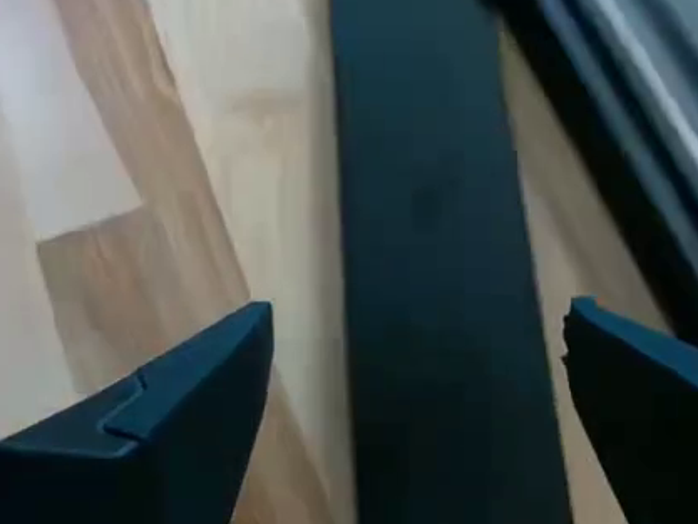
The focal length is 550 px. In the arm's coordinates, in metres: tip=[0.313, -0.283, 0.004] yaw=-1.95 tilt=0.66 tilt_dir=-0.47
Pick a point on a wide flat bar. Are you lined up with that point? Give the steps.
Wide flat bar: at (442, 272)
Where the gripper would land if it went straight down: (419, 344)
Error right in the picture ≈ 0.006 m
Error up in the picture ≈ 0.017 m
Picture right, in the arm's axes = (cos(yaw), sin(yaw)) = (cos(-1.95), sin(-1.95)) = (-0.370, -0.929)
Picture up, in the arm's axes = (-sin(yaw), cos(yaw)) = (0.929, -0.370)
Move = error right × picture right + error up × picture up = 0.006 × (-0.370, -0.929) + 0.017 × (0.929, -0.370) = (0.014, -0.012) m
Target = tip + move = (0.313, -0.283) + (0.014, -0.012) = (0.327, -0.295) m
Length of the move = √(0.014² + (-0.012)²) = 0.018 m
Lined up (within 0.02 m)? 0.018 < 0.02, so yes
